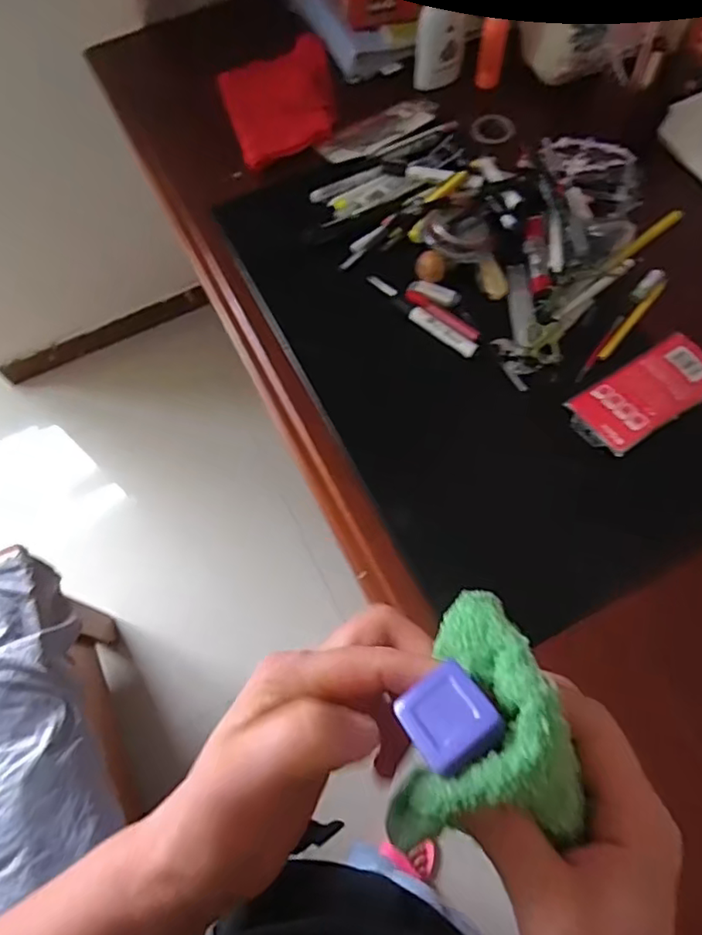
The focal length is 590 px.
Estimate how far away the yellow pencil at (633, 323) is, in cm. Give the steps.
Edge pixels: (666, 280), (598, 361)
Real size across the view: about 12.1 cm
Size in pixels = sqrt((666 - 598)^2 + (361 - 280)^2) = 106 px
Depth = focal length * real size / size in pixels = 590 * 12.1 / 106 = 67.3 cm
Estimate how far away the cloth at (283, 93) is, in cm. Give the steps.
Edge pixels: (230, 122), (332, 78)
Real size across the view: about 16.2 cm
Size in pixels = sqrt((332 - 230)^2 + (122 - 78)^2) = 111 px
Depth = focal length * real size / size in pixels = 590 * 16.2 / 111 = 86.1 cm
